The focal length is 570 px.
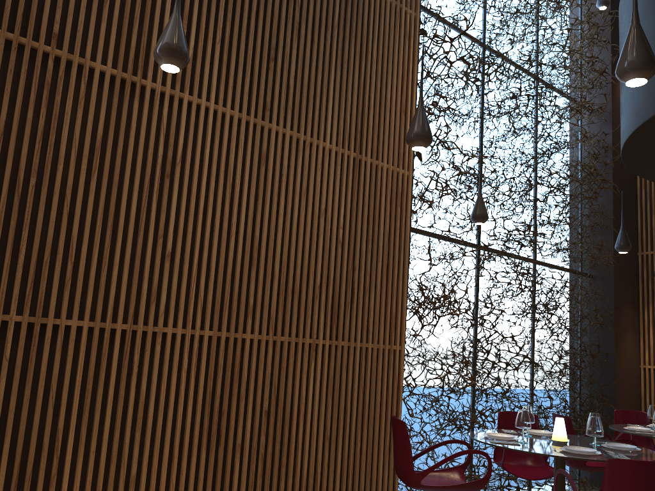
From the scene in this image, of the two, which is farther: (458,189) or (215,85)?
(458,189)

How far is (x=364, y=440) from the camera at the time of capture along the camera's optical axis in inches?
220

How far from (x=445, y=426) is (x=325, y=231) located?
110 inches

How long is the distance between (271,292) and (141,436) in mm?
1602

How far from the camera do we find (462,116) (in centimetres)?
773

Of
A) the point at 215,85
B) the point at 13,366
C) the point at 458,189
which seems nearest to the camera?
the point at 13,366

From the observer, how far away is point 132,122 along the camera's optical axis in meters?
4.38

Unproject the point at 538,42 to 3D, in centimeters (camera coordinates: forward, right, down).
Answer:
(878, 326, -338)

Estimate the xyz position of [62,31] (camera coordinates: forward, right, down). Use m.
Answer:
(4.16, -1.95, -1.69)

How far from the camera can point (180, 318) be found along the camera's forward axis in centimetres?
450

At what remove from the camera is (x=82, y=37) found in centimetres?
425

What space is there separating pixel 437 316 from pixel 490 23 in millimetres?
4669

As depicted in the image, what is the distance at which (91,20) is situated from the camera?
4.25m

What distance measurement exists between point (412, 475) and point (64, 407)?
2943 mm

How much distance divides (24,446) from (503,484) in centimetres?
542

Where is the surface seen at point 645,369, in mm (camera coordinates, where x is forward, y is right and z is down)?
(9459, 5298, 1810)

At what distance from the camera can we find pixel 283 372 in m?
5.06

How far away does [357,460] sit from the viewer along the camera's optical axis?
18.0 ft

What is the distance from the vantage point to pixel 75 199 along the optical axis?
412cm

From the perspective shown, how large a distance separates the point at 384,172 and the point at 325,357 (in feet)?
6.78

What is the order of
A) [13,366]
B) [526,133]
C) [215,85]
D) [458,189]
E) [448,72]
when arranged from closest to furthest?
[13,366] → [215,85] → [448,72] → [458,189] → [526,133]

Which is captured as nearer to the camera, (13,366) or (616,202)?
(13,366)

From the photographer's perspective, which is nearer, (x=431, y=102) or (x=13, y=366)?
(x=13, y=366)
